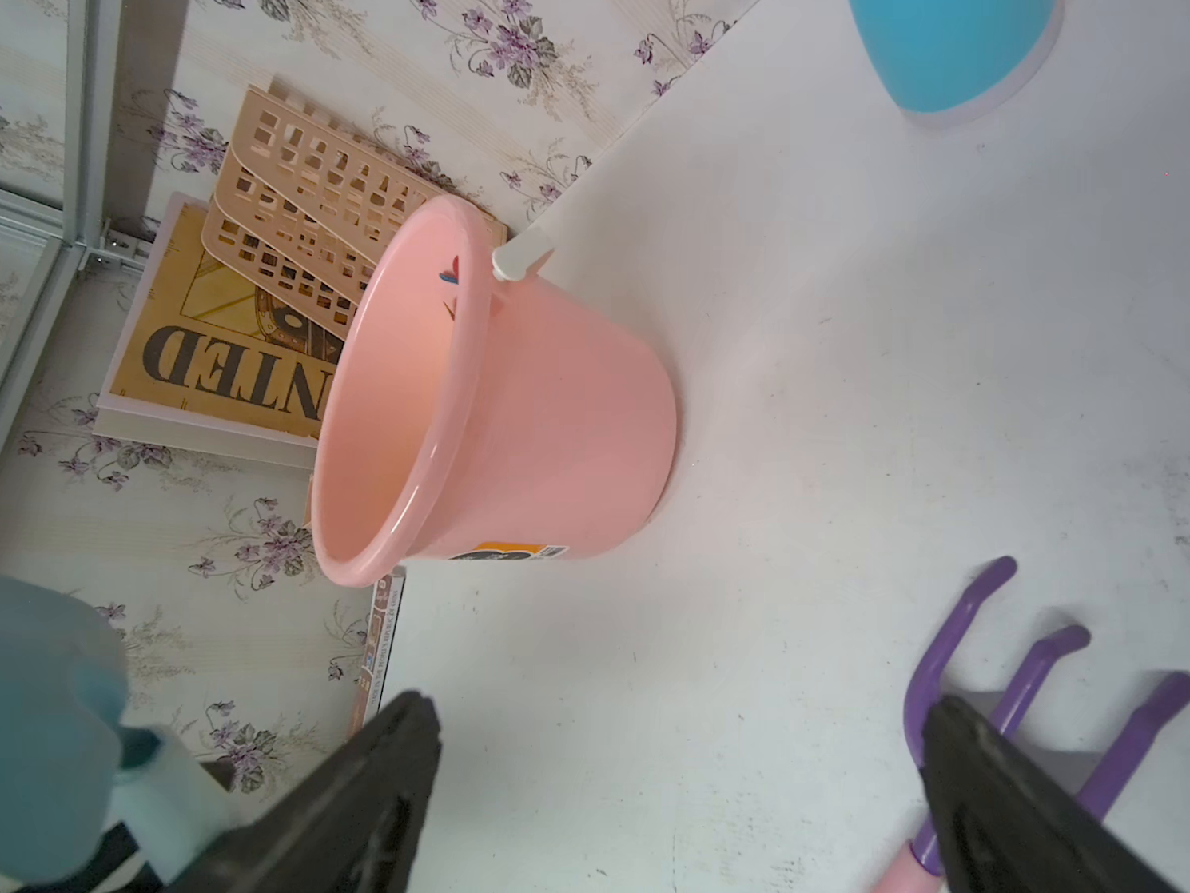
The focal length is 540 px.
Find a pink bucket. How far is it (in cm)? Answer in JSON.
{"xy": [499, 430], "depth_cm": 27.4}
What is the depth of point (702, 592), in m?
0.35
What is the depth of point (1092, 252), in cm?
23.9
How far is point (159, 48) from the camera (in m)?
0.51
